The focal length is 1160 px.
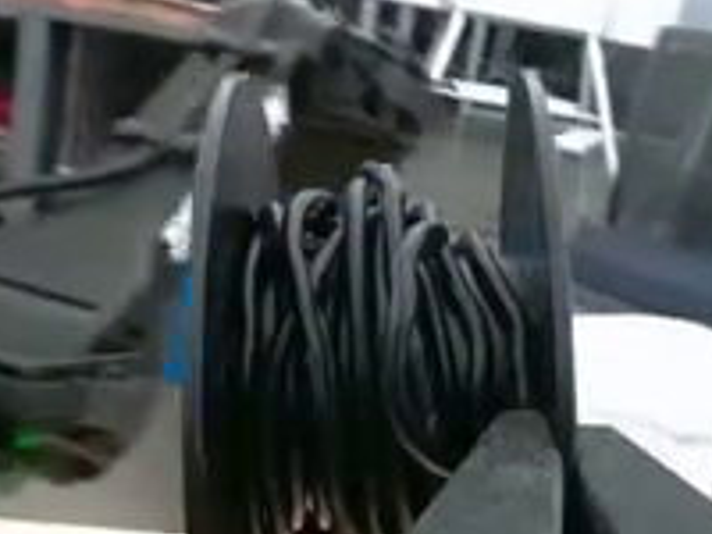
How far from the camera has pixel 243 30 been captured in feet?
1.586

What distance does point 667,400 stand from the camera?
5.881 feet

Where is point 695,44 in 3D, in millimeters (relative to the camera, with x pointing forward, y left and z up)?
(3101, -939, 613)

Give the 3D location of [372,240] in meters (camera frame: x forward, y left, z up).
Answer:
(0.124, -0.002, 0.003)

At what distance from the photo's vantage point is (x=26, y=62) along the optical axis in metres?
2.401

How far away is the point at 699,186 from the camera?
305.0cm

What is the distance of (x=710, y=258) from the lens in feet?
9.689

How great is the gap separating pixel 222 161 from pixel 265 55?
35.6cm

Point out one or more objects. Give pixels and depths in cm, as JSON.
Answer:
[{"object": "small spool", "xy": [372, 393], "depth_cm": 11.9}]

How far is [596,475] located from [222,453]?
44 millimetres

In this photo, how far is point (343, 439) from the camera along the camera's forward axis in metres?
0.119

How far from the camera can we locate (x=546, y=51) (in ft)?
16.344

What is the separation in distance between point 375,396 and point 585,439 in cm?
2.8

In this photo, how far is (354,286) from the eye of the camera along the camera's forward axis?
0.122 m
